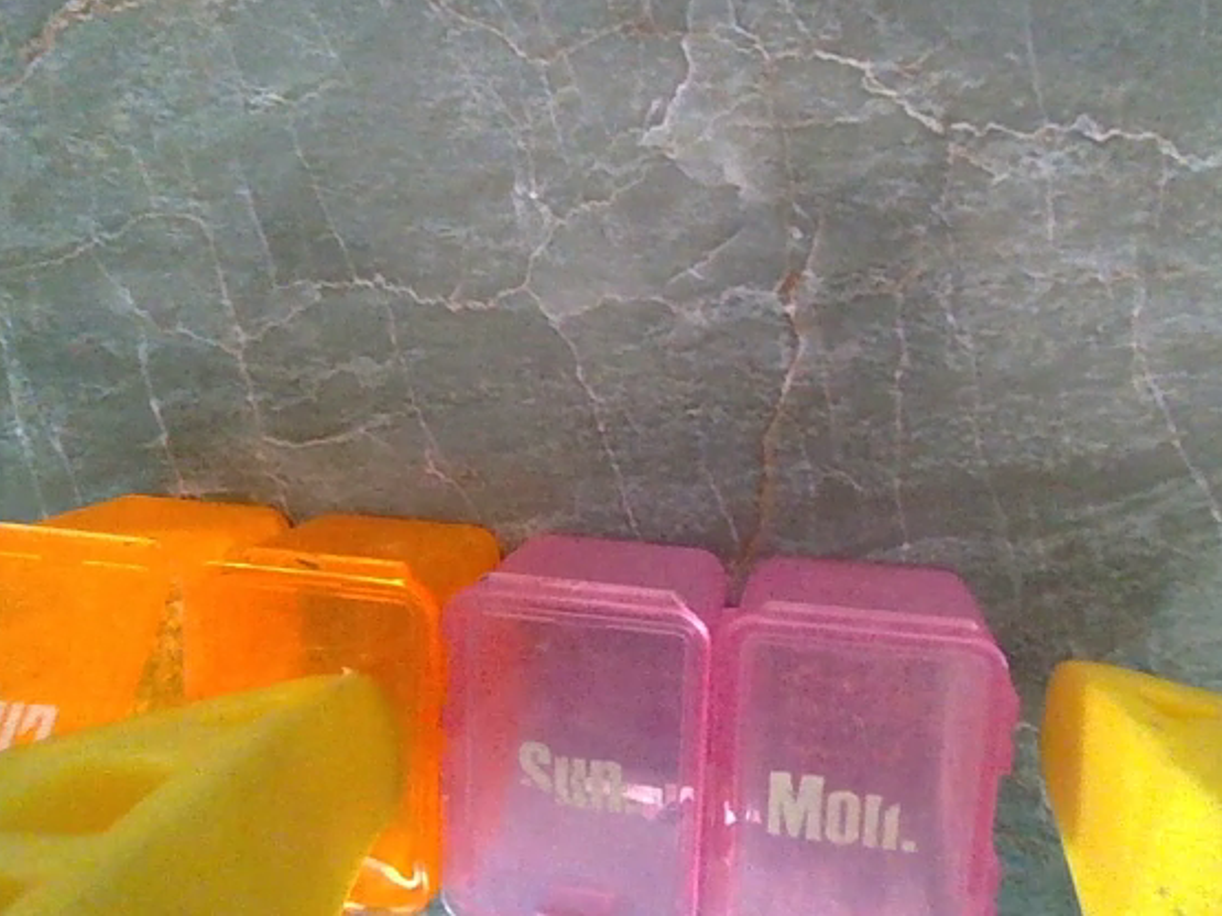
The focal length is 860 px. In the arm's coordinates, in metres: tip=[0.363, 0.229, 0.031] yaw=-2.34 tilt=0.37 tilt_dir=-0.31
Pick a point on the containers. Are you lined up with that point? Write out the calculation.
Containers: at (725, 740)
Going straight down, the gripper lands at: (705, 704)
Offset right in the image ≈ 0.004 m
Offset up in the image ≈ 0.001 m
Image right, in the arm's axes = (cos(yaw), sin(yaw)) = (cos(-2.34), sin(-2.34)) = (-0.696, -0.718)
Image up, in the arm's axes = (-sin(yaw), cos(yaw)) = (0.718, -0.696)
Move = offset right · image right + offset up · image up = 0.004 · (-0.696, -0.718) + 0.001 · (0.718, -0.696) = (-0.002, -0.004) m
Target = tip + move = (0.363, 0.229) + (-0.002, -0.004) = (0.361, 0.225) m
Length of the move = √((-0.002)² + (-0.004)²) = 0.004 m
Lined up (within 0.02 m)? 0.004 < 0.02, so yes
